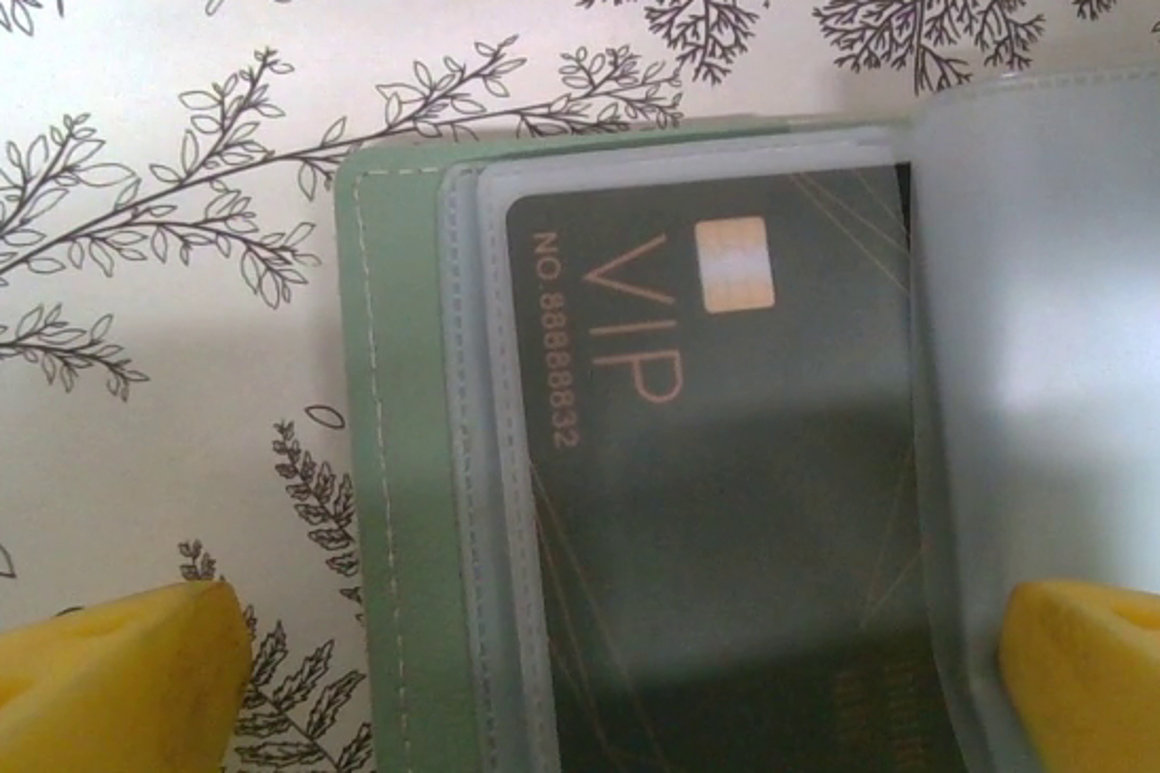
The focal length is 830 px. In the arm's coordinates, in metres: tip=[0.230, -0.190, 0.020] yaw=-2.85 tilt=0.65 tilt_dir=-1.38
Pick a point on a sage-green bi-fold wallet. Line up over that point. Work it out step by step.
Sage-green bi-fold wallet: pixel (633, 380)
Where the gripper would land: (653, 614)
Offset right in the picture ~ -0.001 m
Offset up in the picture ~ 0.027 m
Picture right, in the arm's axes = (cos(yaw), sin(yaw)) = (cos(-2.85), sin(-2.85)) = (-0.958, -0.287)
Picture up, in the arm's axes = (-sin(yaw), cos(yaw)) = (0.287, -0.958)
Move = offset right * picture right + offset up * picture up = -0.001 * (-0.958, -0.287) + 0.027 * (0.287, -0.958) = (0.009, -0.026) m
Goal = tip + move = (0.230, -0.190) + (0.009, -0.026) = (0.239, -0.216) m
Length of the move = sqrt(0.009**2 + (-0.026)**2) = 0.028 m
Lined up before moving (within 0.02 m)? 0.028 >= 0.02, so no
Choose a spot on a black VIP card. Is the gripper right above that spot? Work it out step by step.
Black VIP card: pixel (712, 327)
Where the gripper would land: (653, 614)
Offset right in the picture ~ 0.008 m
Offset up in the picture ~ 0.032 m
Picture right, in the arm's axes = (cos(yaw), sin(yaw)) = (cos(-2.85), sin(-2.85)) = (-0.958, -0.287)
Picture up, in the arm's axes = (-sin(yaw), cos(yaw)) = (0.287, -0.958)
Move = offset right * picture right + offset up * picture up = 0.008 * (-0.958, -0.287) + 0.032 * (0.287, -0.958) = (0.002, -0.033) m
Goal = tip + move = (0.230, -0.190) + (0.002, -0.033) = (0.232, -0.223) m
Length of the move = sqrt(0.002**2 + (-0.033)**2) = 0.033 m
Lined up (within 0.02 m)? 0.033 >= 0.02, so no
